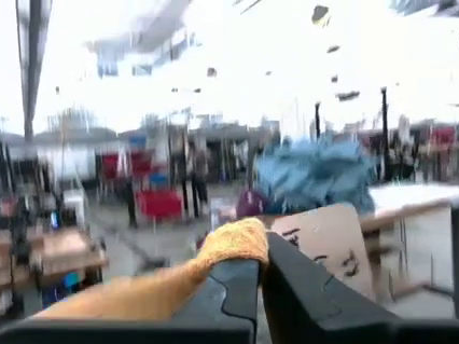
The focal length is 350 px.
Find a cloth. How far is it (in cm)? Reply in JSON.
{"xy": [315, 174], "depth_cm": 161.7}
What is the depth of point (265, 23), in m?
4.341
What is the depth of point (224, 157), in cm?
555.8
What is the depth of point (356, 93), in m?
4.770
